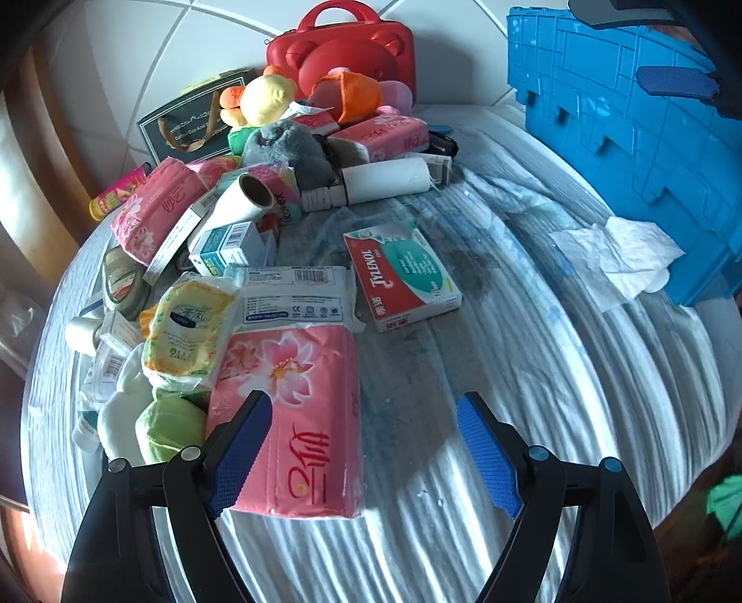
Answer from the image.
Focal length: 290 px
Question: What horizontal direction, left or right, takes the striped white cover at <533, 371> to the white wipes pack at <297, 291> in this picture?
Answer: left

Question: So in this shot, is the striped white cover at <533, 371> right or left of the grey plush at <288, 148>?
Answer: right

Question: Which way along the image's horizontal axis does the yellow pack at <190, 329> need to go to meet the striped white cover at <533, 371>? Reply with left or right.
Answer: right

Question: If the robot picked up the pink tissue pack at <297, 417>, would it need to carry it left or right to reach the striped white cover at <533, 371>?
Answer: right

Question: If the grey plush at <288, 148> were slid to the striped white cover at <533, 371>, which way would it move in the image, down or up?
Answer: down

Question: Does the grey plush at <288, 148> lie farther from the camera than the yellow pack at <190, 329>, or closer to it?
Answer: farther

Question: In the camera view, which way is the striped white cover at <533, 371> from the Tylenol box at <400, 278>: left or right?
Answer: right

Question: Does sliding the grey plush at <288, 148> across to the pink tissue pack at <297, 417> bring it closer to the camera or take it farther from the camera?
Answer: closer

